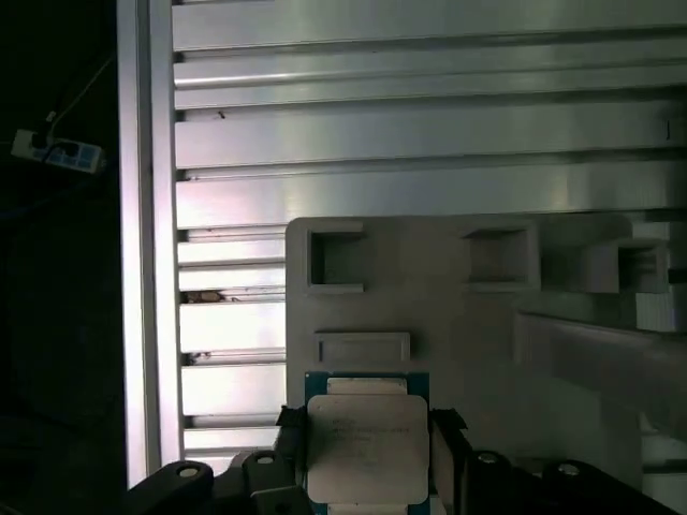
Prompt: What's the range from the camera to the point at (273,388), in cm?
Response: 26.9 centimeters

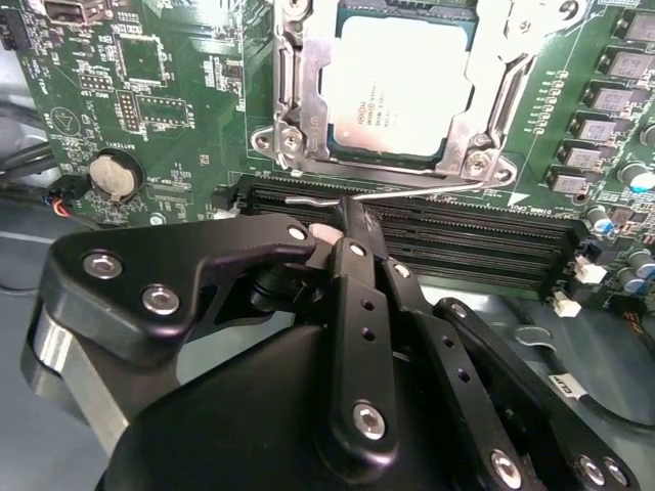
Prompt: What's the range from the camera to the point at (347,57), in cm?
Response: 13.2 centimeters

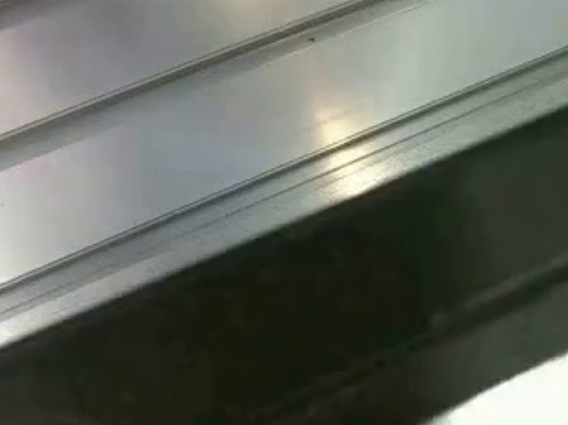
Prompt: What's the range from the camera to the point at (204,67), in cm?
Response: 22.6 centimeters

